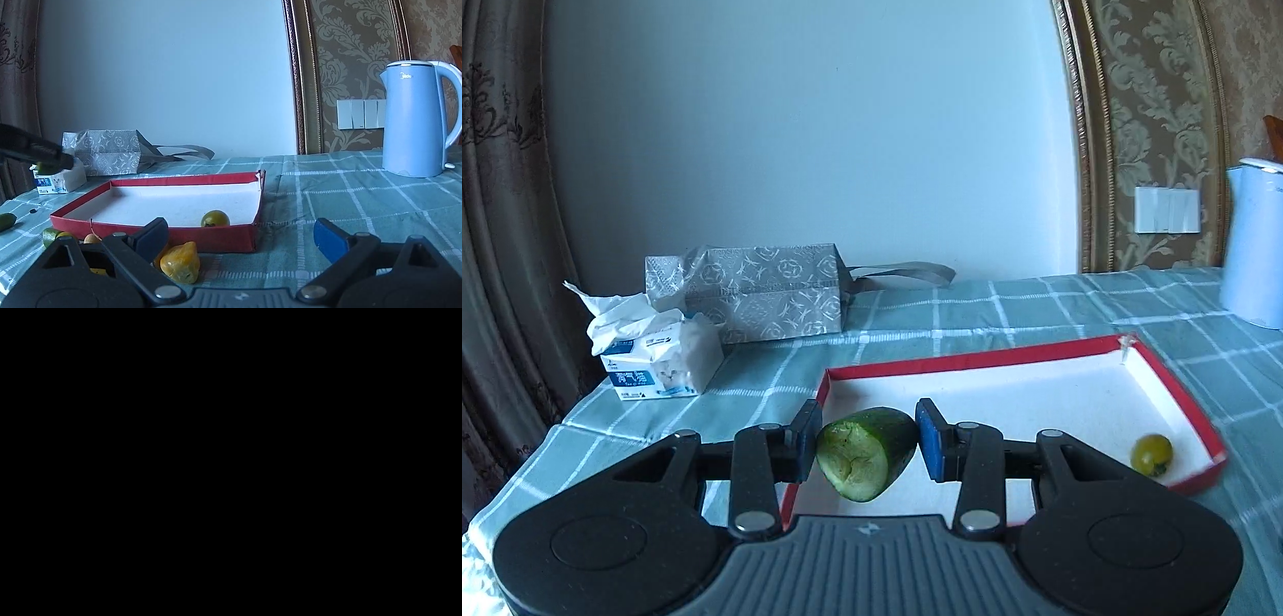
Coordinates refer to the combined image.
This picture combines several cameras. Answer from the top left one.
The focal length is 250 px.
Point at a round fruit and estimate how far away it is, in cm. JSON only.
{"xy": [215, 218], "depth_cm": 28.8}
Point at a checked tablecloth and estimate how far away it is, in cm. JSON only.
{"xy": [383, 201], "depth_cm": 33.5}
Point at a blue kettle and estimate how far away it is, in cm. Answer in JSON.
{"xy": [420, 120], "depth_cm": 38.9}
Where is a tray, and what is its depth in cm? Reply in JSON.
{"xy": [205, 238], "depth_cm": 26.1}
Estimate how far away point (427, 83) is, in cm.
36.7
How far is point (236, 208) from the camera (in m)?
0.38
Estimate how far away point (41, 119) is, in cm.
99.9
